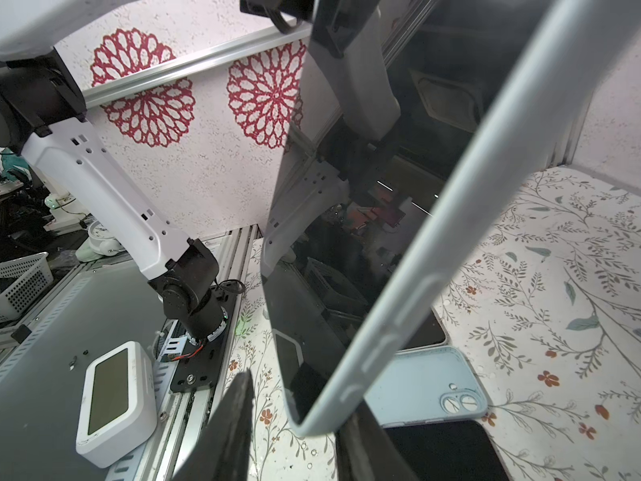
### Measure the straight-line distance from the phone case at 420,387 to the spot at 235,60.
Approx. 23.8 in.

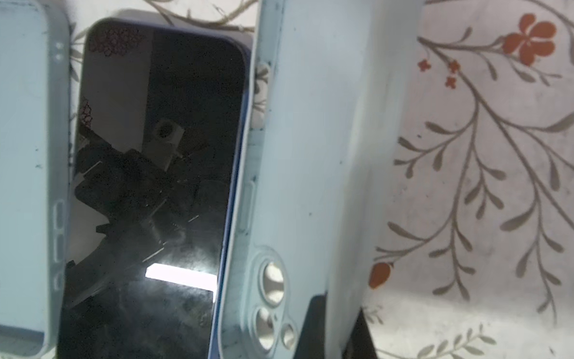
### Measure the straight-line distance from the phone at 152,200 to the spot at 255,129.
Approx. 2.1 in.

